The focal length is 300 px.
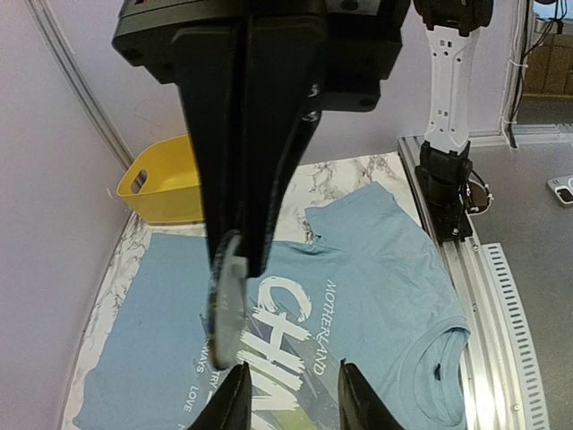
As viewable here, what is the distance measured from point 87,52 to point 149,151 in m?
0.32

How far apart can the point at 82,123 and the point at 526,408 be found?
1.05 m

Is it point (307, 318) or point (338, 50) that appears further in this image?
point (307, 318)

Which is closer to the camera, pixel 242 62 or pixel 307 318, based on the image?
pixel 242 62

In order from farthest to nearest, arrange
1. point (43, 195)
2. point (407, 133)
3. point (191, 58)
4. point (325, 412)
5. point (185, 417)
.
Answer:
point (407, 133)
point (43, 195)
point (185, 417)
point (325, 412)
point (191, 58)

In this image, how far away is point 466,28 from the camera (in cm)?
26.4

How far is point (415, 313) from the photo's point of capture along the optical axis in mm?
409

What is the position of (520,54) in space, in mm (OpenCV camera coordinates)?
(491, -359, 451)

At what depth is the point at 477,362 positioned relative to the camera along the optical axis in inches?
13.41

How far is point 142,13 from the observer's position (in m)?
0.07

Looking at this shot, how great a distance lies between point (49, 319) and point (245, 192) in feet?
2.15

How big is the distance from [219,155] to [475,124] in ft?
2.47

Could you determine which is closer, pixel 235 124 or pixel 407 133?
pixel 235 124

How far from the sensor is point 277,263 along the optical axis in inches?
21.01

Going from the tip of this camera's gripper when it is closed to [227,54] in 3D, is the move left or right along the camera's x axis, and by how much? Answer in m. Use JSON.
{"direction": "left", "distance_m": 0.018}

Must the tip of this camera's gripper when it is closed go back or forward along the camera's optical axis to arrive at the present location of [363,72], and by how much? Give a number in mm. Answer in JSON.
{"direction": "forward", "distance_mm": 19}

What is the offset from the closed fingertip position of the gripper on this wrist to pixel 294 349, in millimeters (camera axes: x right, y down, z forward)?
(2, 139, 331)

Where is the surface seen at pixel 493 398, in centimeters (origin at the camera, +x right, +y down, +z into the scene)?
(27.5, 24.1, 30.0)

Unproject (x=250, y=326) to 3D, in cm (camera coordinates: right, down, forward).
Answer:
(-6.8, 17.0, 46.7)

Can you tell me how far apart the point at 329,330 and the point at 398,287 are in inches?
4.98

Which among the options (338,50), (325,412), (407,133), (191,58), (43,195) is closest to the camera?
(191,58)

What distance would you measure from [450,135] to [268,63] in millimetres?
414

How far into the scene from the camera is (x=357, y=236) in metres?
0.53

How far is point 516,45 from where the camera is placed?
44.7cm

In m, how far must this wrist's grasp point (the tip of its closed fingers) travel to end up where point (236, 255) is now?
0.05

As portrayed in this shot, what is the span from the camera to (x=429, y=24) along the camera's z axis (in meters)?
0.29

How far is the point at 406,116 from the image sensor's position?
2.132ft
